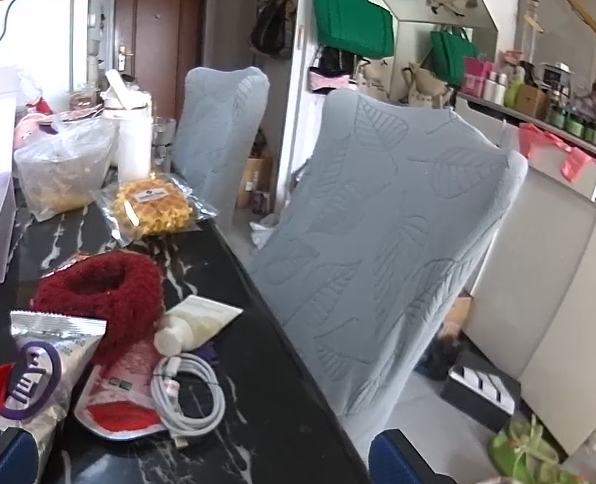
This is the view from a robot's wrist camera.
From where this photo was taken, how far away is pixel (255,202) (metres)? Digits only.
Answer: 2.490
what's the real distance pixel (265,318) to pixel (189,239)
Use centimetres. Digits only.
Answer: 16.9
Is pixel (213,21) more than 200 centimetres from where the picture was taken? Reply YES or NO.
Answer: YES
